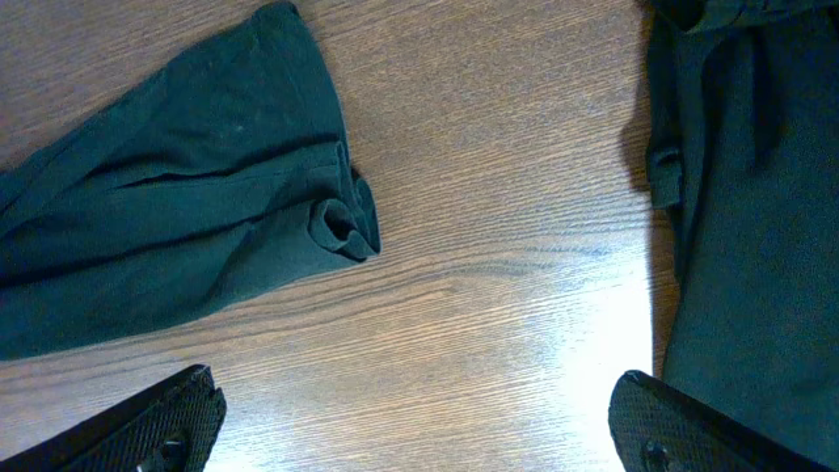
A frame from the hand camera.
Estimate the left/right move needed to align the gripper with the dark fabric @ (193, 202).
14.8 cm to the left
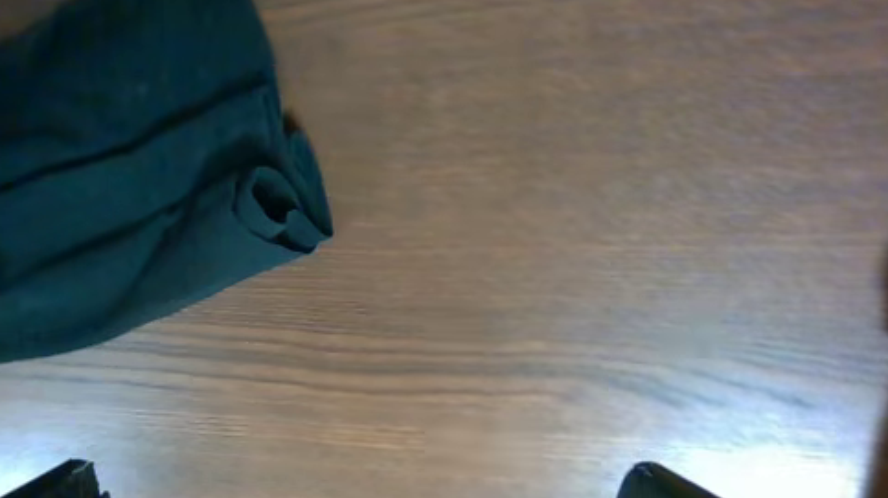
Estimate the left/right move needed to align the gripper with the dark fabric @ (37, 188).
17.1 cm to the left
